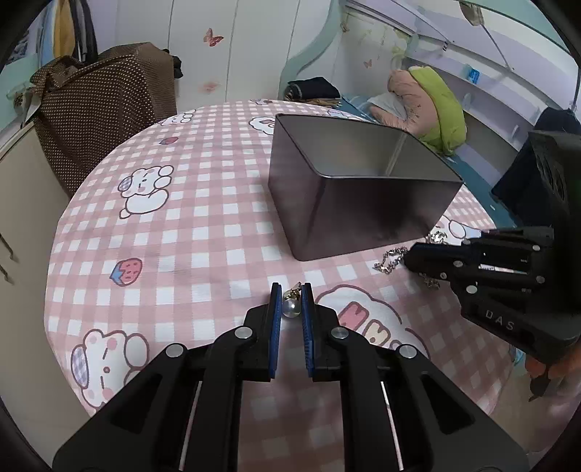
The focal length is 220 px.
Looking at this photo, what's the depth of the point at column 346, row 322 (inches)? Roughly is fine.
5 inches
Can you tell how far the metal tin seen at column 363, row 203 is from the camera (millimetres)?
124 millimetres
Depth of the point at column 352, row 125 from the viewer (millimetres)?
181 millimetres
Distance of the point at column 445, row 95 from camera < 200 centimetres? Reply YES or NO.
YES
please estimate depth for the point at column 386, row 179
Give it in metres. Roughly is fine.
0.11 metres
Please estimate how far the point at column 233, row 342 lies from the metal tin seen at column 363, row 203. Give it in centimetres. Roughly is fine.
10 centimetres
